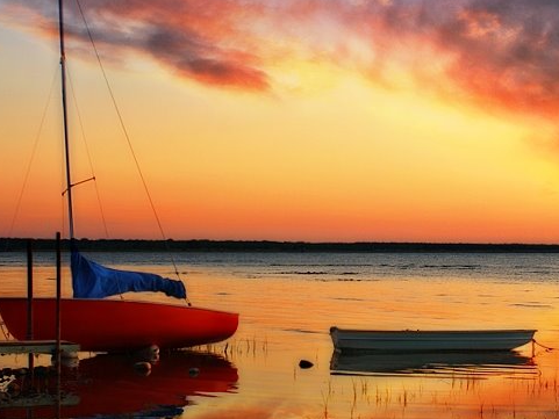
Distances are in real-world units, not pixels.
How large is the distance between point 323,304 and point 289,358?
76.0 feet

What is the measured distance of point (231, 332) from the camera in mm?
25959

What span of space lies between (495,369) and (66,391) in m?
12.2

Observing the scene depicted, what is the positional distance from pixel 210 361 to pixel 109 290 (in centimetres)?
356

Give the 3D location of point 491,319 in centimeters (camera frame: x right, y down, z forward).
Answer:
(1035, 541, 4091)

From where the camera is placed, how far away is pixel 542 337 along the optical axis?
3346cm

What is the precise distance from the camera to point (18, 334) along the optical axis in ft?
75.2

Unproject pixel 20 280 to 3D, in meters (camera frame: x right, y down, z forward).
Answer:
(-21.48, 5.90, 71.36)

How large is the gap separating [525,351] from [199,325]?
37.7 feet

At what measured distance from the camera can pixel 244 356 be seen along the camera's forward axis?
84.8ft

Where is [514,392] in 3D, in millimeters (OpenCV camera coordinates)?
(5645, 4420, 20056)

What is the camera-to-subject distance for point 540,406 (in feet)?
59.7

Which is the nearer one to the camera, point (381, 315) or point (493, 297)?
point (381, 315)

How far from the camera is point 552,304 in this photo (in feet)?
167

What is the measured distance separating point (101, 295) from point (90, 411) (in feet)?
26.2

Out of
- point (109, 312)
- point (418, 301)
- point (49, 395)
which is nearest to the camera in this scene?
point (49, 395)

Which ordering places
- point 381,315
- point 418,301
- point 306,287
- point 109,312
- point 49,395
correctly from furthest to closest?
point 306,287 → point 418,301 → point 381,315 → point 109,312 → point 49,395

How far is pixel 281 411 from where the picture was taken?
57.3 feet

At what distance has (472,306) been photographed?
48969mm

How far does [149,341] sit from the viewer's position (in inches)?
969

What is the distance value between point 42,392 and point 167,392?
9.50 ft

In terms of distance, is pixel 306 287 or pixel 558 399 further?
pixel 306 287

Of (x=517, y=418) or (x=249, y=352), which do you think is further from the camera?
(x=249, y=352)
